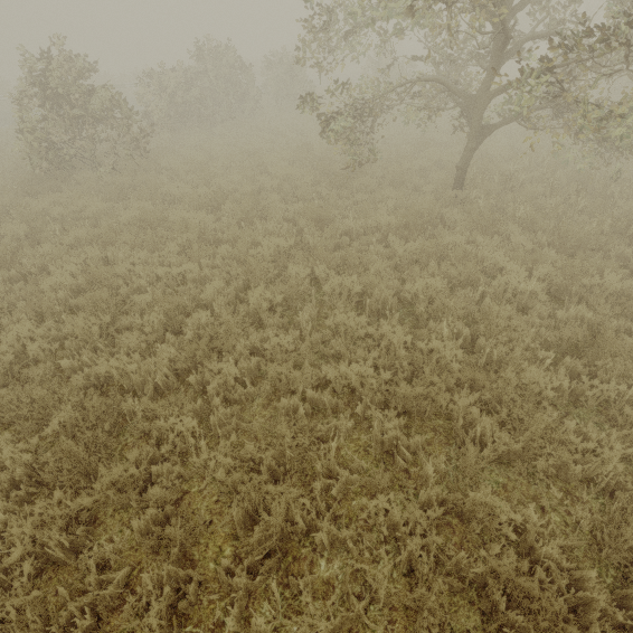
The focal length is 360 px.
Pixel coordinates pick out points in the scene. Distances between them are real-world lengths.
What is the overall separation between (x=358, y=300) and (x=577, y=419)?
3517mm

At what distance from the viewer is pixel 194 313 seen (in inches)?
219

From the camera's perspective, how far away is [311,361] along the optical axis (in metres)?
5.07

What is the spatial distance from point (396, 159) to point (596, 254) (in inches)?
272

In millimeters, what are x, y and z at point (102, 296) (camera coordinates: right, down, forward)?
(-3393, -321, 5693)

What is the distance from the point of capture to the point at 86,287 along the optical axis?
6.68 meters

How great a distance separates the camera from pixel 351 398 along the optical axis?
4.71 m

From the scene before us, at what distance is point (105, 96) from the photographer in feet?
35.3

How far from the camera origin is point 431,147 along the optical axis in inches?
509

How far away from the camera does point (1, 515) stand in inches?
135

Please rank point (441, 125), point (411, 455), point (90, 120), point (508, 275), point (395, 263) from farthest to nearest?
point (441, 125), point (90, 120), point (395, 263), point (508, 275), point (411, 455)

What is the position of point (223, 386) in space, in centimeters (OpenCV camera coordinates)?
(-123, 91, 473)

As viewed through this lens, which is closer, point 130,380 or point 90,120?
point 130,380

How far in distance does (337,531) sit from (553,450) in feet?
8.05

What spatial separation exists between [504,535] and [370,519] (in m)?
1.27

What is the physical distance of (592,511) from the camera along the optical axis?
3402 mm

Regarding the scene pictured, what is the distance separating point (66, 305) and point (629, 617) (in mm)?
8191

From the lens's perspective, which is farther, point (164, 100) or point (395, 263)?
point (164, 100)

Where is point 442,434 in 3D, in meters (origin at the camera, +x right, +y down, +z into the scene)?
(1.49, 1.39, 4.25)

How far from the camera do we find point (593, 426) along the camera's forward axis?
4.25 meters

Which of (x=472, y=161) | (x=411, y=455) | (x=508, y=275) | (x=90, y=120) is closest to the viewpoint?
(x=411, y=455)

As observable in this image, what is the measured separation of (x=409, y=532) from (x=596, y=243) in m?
6.92

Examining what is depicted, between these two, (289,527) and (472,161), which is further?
(472,161)
